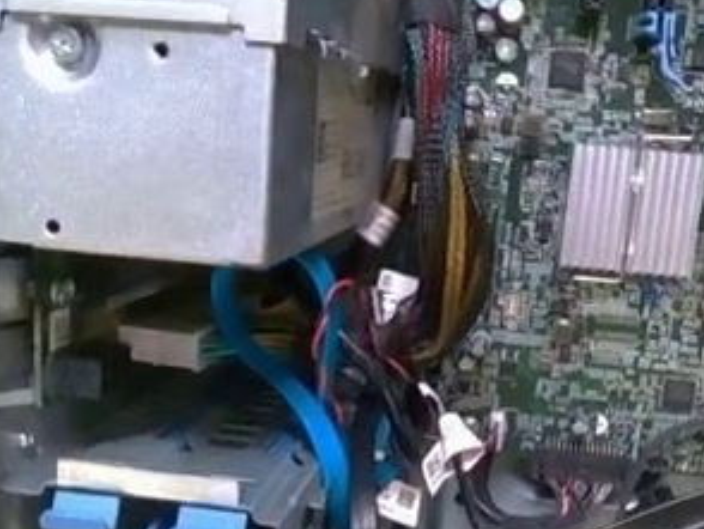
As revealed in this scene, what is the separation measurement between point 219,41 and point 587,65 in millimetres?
163

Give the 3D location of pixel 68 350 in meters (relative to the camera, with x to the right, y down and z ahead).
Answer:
(-0.070, 0.021, 0.235)

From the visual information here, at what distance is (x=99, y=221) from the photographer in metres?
0.20

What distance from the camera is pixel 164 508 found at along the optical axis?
0.752ft

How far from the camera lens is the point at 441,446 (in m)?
0.26

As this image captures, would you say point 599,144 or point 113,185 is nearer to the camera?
point 113,185

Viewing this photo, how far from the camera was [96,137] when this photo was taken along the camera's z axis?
0.20 metres

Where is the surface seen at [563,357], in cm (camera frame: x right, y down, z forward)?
(7.4, 3.3, 32.8)

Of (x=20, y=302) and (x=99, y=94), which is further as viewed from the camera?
(x=20, y=302)

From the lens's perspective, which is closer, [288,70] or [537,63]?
[288,70]

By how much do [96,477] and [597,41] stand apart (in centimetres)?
20.7

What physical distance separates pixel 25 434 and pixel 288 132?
0.10m

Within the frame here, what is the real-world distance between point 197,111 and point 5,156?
4.2 centimetres

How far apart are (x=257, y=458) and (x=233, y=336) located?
0.164 ft

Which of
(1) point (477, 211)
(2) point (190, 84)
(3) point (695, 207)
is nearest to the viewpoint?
(2) point (190, 84)

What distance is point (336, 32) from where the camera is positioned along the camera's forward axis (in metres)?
0.23

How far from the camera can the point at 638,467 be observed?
32.3cm

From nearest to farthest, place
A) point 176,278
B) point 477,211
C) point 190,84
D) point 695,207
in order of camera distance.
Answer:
point 190,84
point 477,211
point 176,278
point 695,207

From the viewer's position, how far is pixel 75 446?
0.23 m

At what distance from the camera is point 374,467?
25.4 cm

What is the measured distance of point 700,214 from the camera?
313mm

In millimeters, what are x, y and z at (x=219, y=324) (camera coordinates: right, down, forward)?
(-38, 18, 274)

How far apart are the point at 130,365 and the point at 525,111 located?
5.99 inches
